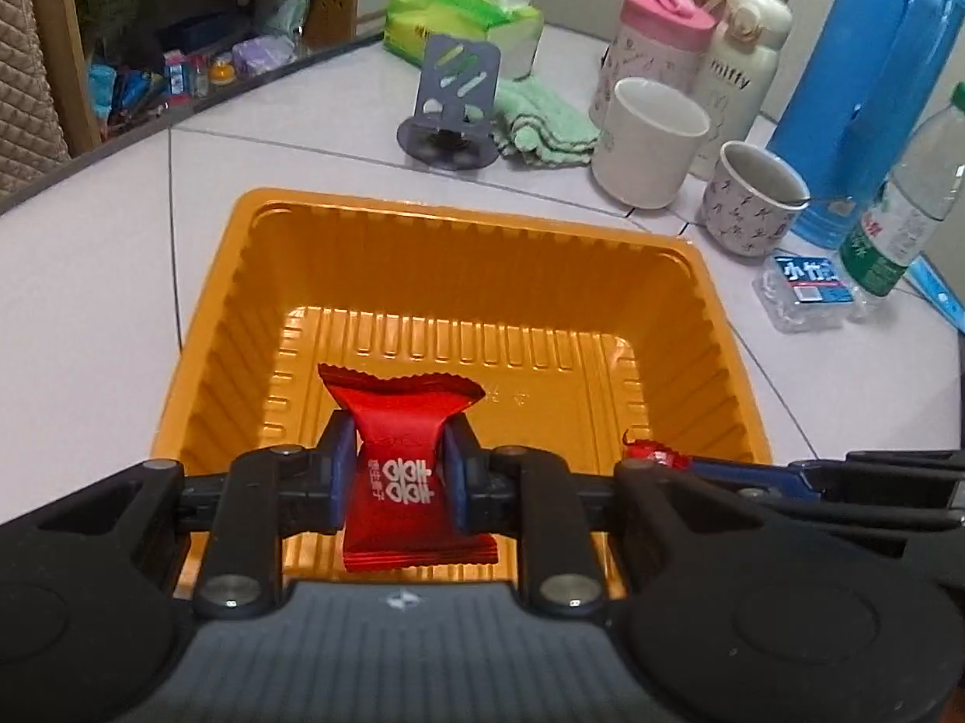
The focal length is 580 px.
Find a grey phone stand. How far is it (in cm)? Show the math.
Location: (456, 102)
Edge pixels: (444, 170), (465, 38)
Size in pixels = sqrt((465 - 444)^2 + (170 - 38)^2) = 134 px
Actual size: about 10.7 cm
Depth = focal length * actual size / size in pixels = 580 * 10.7 / 134 = 46.3 cm
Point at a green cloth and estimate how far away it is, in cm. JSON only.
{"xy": [541, 126], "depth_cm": 45.6}
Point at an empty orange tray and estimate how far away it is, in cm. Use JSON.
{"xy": [231, 289], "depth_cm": 26.7}
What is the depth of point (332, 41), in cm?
117.0
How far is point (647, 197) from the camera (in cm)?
43.5
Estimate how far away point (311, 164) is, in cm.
44.5
